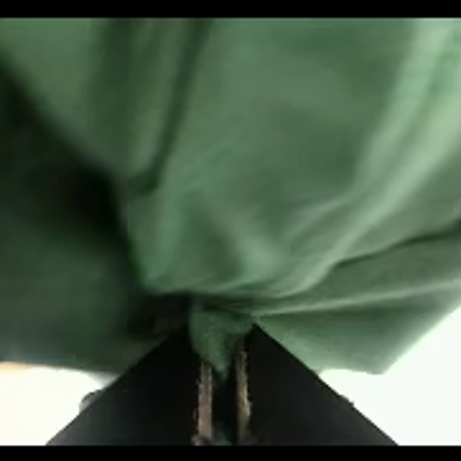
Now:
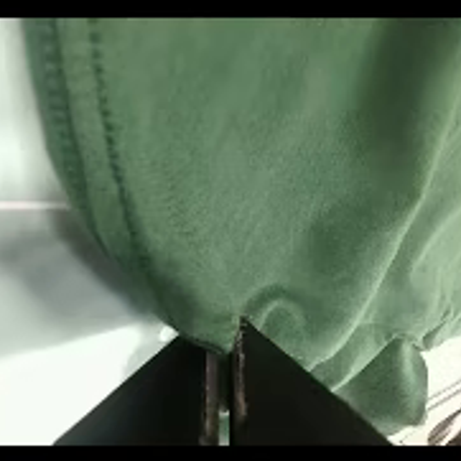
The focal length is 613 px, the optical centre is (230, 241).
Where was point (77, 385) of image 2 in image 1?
out of view
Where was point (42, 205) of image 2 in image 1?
out of view
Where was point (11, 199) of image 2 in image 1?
out of view
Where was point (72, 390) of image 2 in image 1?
out of view
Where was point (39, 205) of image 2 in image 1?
out of view
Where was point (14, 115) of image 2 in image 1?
out of view
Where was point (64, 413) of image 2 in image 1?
out of view
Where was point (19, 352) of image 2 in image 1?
out of view
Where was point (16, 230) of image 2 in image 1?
out of view
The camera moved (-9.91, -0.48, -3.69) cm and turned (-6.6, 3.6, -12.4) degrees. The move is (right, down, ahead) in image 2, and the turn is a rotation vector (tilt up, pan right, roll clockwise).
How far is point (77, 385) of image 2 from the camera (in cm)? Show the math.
In image 1: out of view, so can't triangulate
Depth: about 14.7 cm
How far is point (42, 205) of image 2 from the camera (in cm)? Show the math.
In image 1: out of view, so can't triangulate
Depth: about 10.8 cm
